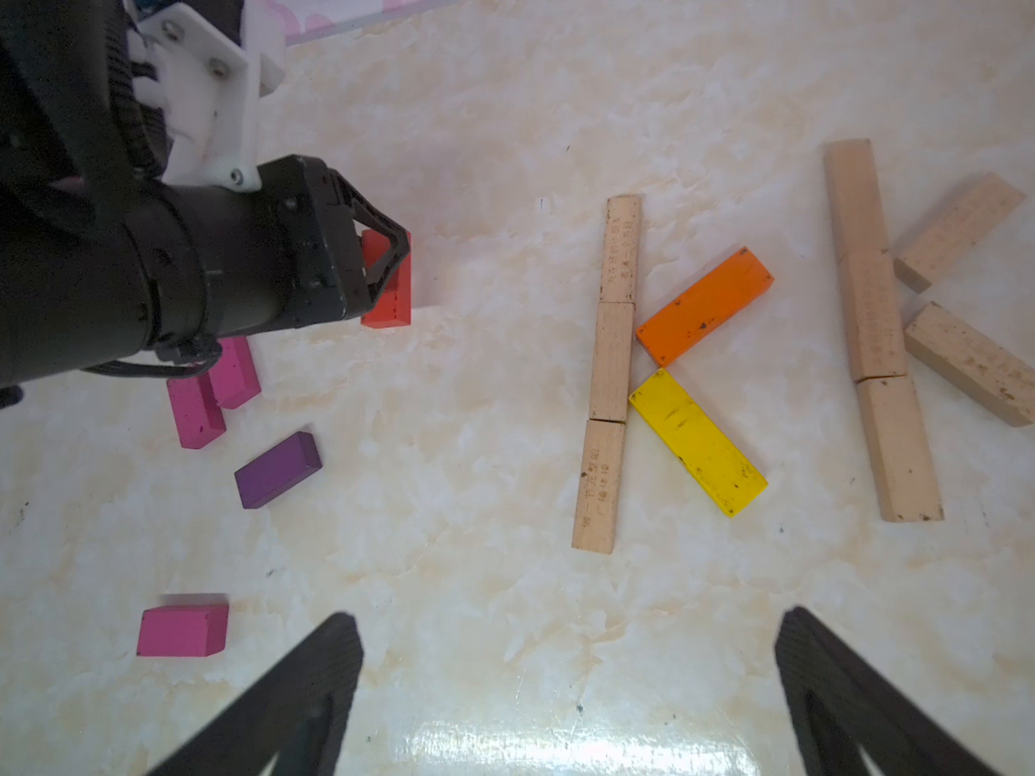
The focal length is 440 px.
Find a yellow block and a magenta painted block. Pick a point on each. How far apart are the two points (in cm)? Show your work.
Yellow block: pixel (705, 451), depth ≈ 26.5 cm
Magenta painted block: pixel (179, 632), depth ≈ 30.8 cm
Difference across the image ≈ 38.0 cm
Depth difference = 30.8 - 26.5 = 4.3 cm
Total distance = √(difference across the image² + depth difference²) = √(38.0² + 4.3²) = 38.2 cm
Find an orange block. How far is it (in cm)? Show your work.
Position in the image: (731, 286)
Edge pixels: (647, 350), (761, 263)
Size in the image = √((761 - 647)² + (350 - 263)²) = 143 px
Actual size ≈ 9.0 cm
Depth = focal length × actual size / size in the image = 440 × 9.0 / 143 = 27.7 cm
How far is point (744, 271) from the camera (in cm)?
28.4
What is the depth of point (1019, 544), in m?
0.236
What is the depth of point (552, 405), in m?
0.306
